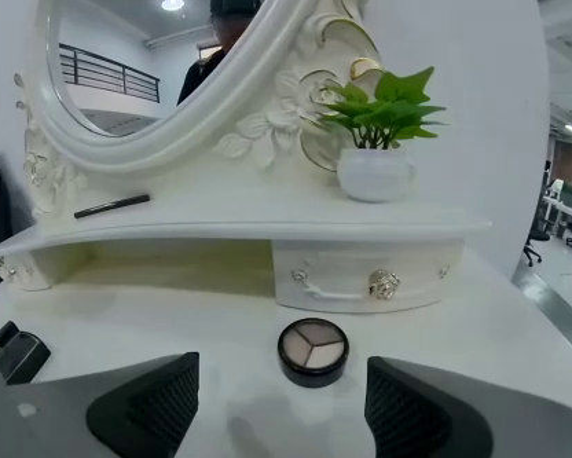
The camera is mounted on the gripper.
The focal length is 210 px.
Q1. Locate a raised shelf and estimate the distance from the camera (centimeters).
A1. (248, 234), 14.5 centimeters

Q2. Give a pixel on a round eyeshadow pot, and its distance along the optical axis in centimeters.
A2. (315, 352), 12.0 centimeters

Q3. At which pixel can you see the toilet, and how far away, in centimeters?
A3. I don't see any toilet in this image.

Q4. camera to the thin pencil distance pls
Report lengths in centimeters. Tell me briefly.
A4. Around 25.9 centimeters.

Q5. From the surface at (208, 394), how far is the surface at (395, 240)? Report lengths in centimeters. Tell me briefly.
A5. Around 16.2 centimeters, point to point.

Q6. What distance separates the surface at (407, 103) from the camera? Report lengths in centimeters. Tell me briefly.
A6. 12.7 centimeters.

